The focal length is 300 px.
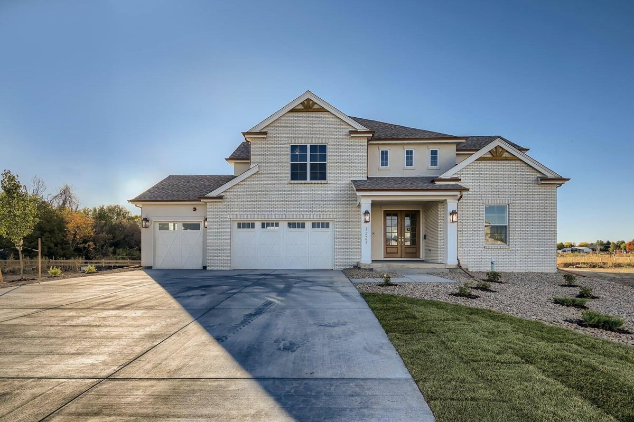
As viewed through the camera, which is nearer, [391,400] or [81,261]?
[391,400]

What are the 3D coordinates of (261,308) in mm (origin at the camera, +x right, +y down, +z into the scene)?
(-1241, 2197, 6801)

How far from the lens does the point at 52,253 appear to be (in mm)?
24188

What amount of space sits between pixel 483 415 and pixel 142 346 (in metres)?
4.54

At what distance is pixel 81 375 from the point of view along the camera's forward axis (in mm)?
3639

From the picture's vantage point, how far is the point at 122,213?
3888 cm

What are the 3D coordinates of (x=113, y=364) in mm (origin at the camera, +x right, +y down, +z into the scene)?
(-2663, 2004, 3957)

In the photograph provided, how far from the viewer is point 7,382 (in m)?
3.45

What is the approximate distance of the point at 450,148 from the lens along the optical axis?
15672 mm

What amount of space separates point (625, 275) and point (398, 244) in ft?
33.2

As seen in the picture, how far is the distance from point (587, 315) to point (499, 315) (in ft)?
4.77

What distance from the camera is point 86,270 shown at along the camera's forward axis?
15.0 meters

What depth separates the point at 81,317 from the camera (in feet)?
20.4

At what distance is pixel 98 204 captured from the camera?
36.3 meters

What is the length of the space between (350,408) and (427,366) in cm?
131

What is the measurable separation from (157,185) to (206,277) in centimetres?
742

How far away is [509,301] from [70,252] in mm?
30626

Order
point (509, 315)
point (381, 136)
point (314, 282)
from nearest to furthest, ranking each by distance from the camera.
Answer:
point (509, 315) < point (314, 282) < point (381, 136)

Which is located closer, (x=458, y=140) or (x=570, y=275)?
(x=570, y=275)

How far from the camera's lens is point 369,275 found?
12.0 meters

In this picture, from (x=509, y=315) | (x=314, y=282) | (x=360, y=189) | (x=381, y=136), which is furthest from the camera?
(x=381, y=136)

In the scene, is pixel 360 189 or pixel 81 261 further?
pixel 81 261

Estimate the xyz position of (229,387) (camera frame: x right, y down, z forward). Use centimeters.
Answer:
(-96, 194, 332)
